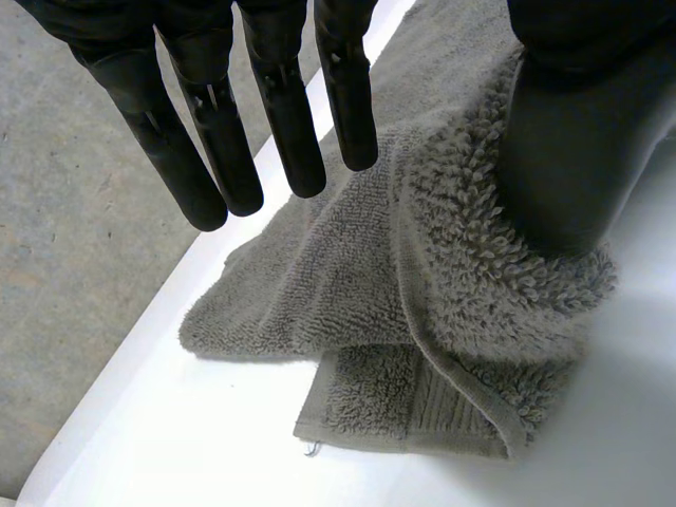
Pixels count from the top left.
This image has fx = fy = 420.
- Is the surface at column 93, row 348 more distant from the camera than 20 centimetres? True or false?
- true
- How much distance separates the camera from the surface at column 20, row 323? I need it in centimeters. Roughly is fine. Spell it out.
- fifty-four centimetres
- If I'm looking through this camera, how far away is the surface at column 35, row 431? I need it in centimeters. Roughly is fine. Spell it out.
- fifty-six centimetres
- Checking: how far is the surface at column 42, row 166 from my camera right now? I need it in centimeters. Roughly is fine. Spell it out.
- fifty-three centimetres
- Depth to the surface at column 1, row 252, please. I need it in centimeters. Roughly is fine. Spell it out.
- fifty-two centimetres
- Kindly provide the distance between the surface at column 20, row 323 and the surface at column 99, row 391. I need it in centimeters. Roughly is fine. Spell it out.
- fourteen centimetres
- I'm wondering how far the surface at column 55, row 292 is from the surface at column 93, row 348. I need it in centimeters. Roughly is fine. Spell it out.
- nine centimetres
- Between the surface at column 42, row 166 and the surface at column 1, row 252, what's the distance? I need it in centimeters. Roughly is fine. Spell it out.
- twelve centimetres
